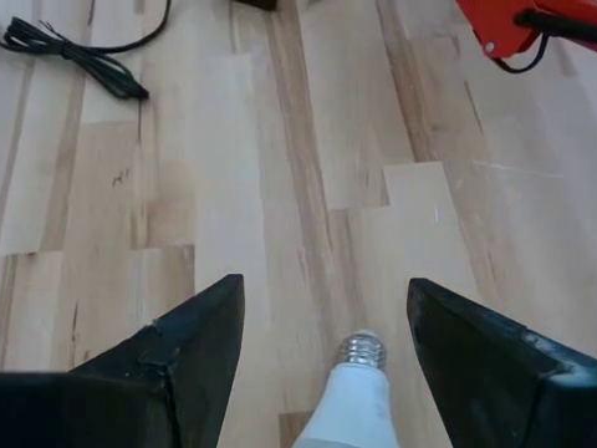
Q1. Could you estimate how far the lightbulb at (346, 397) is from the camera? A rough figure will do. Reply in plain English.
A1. The camera is 20 cm from the lightbulb at (346, 397).

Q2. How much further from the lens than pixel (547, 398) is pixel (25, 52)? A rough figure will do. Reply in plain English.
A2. 28 cm more distance.

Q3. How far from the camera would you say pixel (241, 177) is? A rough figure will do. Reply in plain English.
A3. 29 cm.

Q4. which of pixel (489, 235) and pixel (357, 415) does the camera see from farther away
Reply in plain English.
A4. Pixel (489, 235) lies farther out.

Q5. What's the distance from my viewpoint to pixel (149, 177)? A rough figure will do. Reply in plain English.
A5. Pixel (149, 177) sits about 29 cm away.

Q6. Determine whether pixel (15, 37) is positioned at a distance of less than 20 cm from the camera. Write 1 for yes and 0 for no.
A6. 0

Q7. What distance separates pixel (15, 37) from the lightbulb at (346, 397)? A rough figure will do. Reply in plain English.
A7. They're about 38 cm apart.

